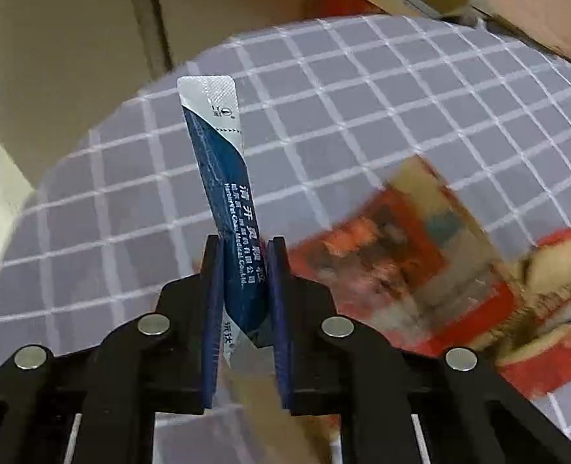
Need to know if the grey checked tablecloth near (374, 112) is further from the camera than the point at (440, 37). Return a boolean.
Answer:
false
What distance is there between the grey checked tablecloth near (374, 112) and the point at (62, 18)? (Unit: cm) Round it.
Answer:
roughly 69 centimeters
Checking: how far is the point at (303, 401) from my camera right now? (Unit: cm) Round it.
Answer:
I'd estimate 7 centimeters.
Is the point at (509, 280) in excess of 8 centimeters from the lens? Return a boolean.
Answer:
true
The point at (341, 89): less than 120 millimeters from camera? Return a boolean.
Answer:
false
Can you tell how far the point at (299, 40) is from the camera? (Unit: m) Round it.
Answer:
It's roughly 0.28 meters from the lens.
